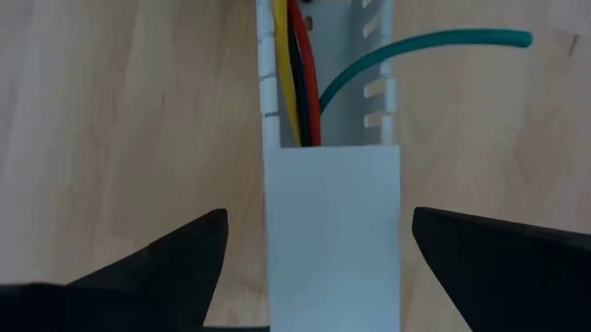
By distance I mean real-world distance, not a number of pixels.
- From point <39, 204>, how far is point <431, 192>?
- About 18.9 centimeters.
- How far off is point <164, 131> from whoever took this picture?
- About 13.8 centimeters.
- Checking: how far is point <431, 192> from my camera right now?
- About 15.7 centimeters.
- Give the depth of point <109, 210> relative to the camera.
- About 13.7 centimeters.
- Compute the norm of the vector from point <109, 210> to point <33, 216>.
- About 3.2 centimeters.
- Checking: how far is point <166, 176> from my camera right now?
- About 14.0 centimeters.
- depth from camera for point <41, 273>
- About 13.6 centimeters.
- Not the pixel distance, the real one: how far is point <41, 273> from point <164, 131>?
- About 8.6 centimeters.
